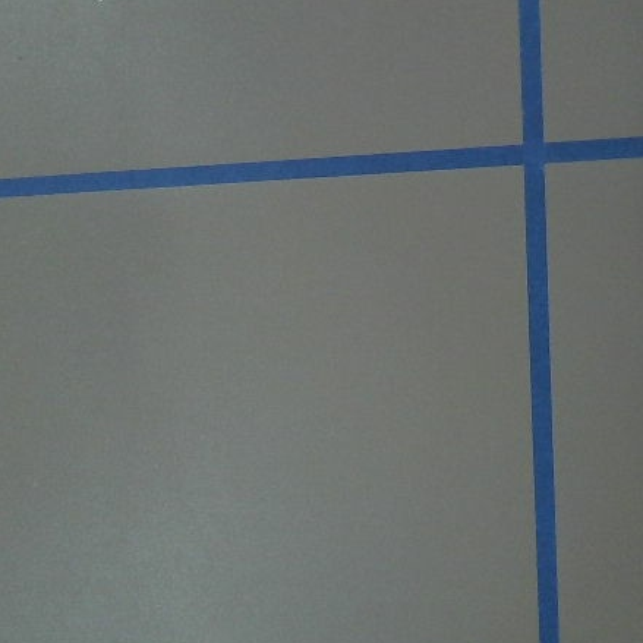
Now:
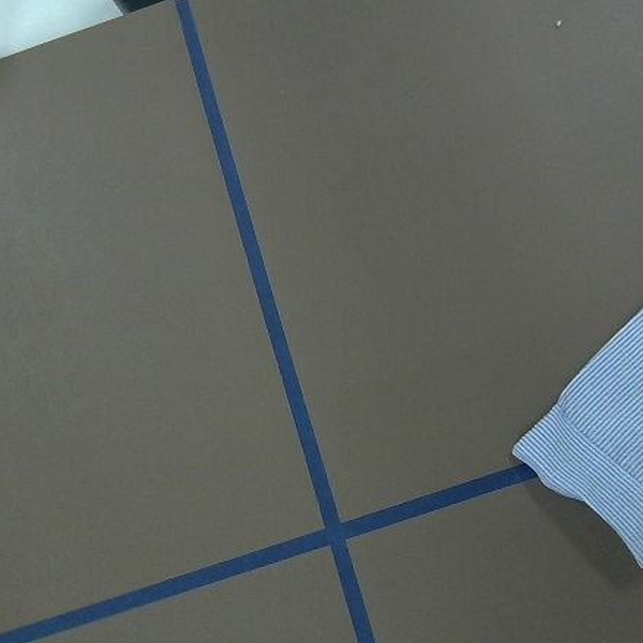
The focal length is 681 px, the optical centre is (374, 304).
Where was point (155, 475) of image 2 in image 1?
[325, 29]
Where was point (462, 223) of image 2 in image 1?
out of view
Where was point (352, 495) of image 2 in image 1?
[566, 113]
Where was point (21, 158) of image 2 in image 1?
out of view
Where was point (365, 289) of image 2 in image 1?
out of view
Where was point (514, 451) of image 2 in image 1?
out of view
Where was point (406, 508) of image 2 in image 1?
[631, 145]
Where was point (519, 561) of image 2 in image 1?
out of view
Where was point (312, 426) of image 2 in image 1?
[539, 14]
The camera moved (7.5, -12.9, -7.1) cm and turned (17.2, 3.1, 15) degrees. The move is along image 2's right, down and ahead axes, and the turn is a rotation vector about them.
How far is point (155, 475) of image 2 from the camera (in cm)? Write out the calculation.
In image 1: (325, 29)
Lens distortion: small
With the camera's turn undone = (325, 29) rotated by (-17.2, -3.1, -15) degrees = (253, 269)
Shift in y = 269 − 475 = -206 px
Pixels from centre = 269 − 304 = -35 px
Depth = (focal length × move down − pixels from centre × move ahead) ÷ shift = (681 × (-12.9) − (-35) × (-7.1)) ÷ (-206) = (-8784.9 − 248.5) ÷ (-206) = -9033.4 ÷ (-206) = 43.9 cm
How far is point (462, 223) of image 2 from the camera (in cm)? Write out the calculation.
In image 1: out of view, so can't triangulate
Depth ≈ 45.2 cm
